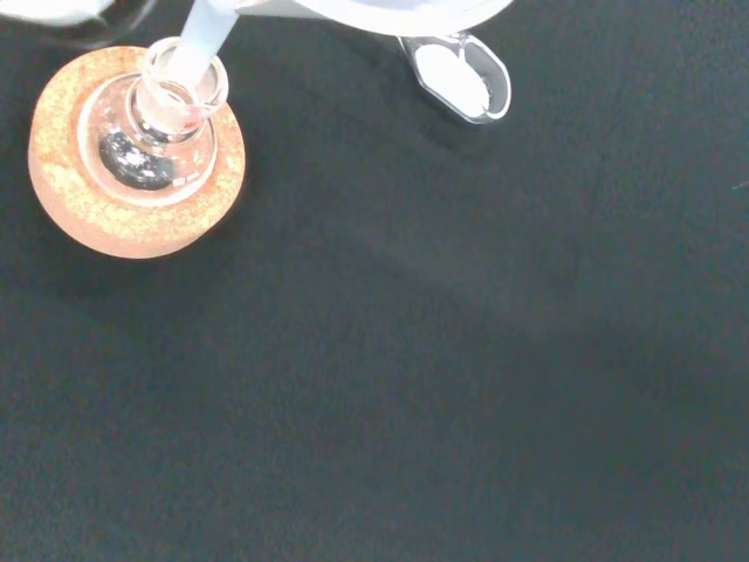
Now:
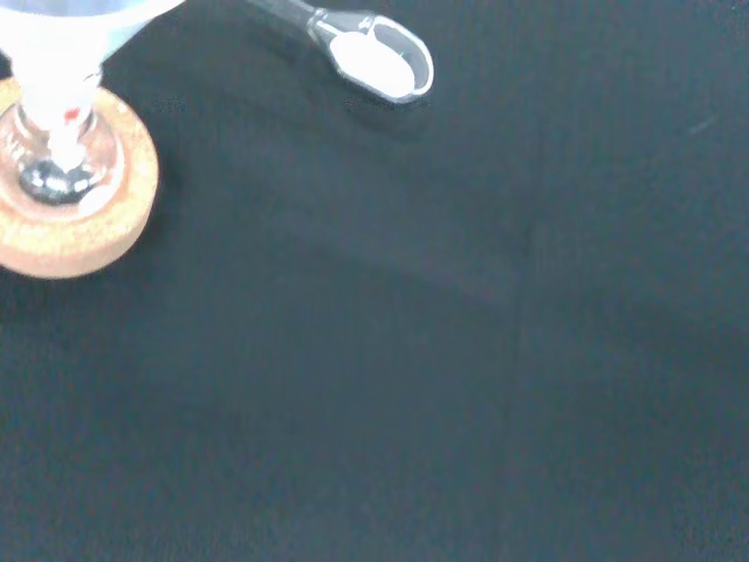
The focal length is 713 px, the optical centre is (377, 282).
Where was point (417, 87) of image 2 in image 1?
[492, 109]
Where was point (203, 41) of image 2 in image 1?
[293, 31]
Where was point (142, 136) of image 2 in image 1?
[233, 129]
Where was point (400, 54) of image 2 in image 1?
[479, 74]
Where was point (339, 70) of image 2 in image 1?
[421, 81]
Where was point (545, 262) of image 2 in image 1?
[585, 302]
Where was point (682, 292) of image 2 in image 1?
[704, 347]
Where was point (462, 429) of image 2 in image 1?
[489, 457]
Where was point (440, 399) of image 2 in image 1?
[472, 426]
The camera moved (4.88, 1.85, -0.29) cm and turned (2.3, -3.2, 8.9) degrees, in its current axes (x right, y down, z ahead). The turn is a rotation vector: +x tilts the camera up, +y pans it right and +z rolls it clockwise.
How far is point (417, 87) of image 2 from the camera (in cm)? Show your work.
In image 1: (492, 109)
Lens distortion: small
With the camera's turn undone = (492, 109) rotated by (-2.3, 3.2, -8.9) degrees = (506, 119)
Parallax in x = 506 - 417 = 89 px
Pixels from centre = 506 - 377 = 129 px
Depth = (focal length × move right - pixels from centre × move ahead) / parallax = (713 × 4.88 - 129 × (-0.29)) / 89 = (3479.44 - (-37.41)) / 89 = 3516.85 / 89 = 39.5 cm
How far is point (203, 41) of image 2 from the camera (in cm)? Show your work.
In image 1: (293, 31)
Lens distortion: small
With the camera's turn undone = (293, 31) rotated by (-2.3, 3.2, -8.9) degrees = (299, 77)
Parallax in x = 299 - 203 = 96 px
Pixels from centre = 299 - 377 = -78 px
Depth = (focal length × move right - pixels from centre × move ahead) / parallax = (713 × 4.88 - (-78) × (-0.29)) / 96 = (3479.44 - 22.62) / 96 = 3456.82 / 96 = 36.0 cm
